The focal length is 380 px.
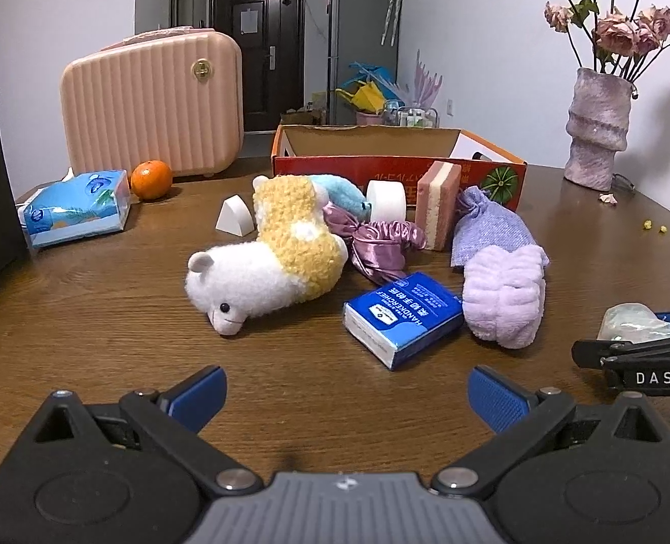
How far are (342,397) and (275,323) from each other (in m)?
0.08

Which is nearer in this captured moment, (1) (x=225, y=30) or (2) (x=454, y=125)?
(2) (x=454, y=125)

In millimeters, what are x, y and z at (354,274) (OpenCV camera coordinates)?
(17, 2, 331)

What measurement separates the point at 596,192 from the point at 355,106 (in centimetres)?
239.5

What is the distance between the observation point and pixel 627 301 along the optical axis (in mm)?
299

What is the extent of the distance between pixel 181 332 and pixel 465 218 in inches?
11.59

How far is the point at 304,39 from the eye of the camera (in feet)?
13.21

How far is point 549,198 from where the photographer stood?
0.54 m

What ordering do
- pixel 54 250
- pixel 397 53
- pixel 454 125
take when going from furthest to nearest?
1. pixel 397 53
2. pixel 454 125
3. pixel 54 250

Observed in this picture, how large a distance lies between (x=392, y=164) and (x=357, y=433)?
318 millimetres

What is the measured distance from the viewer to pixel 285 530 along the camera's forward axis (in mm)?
46

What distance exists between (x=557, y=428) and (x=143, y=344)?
26.2 centimetres

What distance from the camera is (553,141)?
1.03 metres

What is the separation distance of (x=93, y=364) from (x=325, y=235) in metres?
0.20

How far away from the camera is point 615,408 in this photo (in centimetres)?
7.2

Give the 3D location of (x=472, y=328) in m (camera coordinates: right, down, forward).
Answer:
(0.095, 0.039, 0.248)

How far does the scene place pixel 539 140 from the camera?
110.6 cm

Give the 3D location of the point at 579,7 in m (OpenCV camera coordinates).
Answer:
(0.399, -0.443, 0.413)

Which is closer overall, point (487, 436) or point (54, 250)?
point (487, 436)

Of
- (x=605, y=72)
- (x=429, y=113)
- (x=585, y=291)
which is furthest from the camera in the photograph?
(x=429, y=113)

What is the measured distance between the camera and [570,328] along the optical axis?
268mm

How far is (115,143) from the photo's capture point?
1.656 ft

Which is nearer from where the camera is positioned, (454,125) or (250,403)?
(250,403)
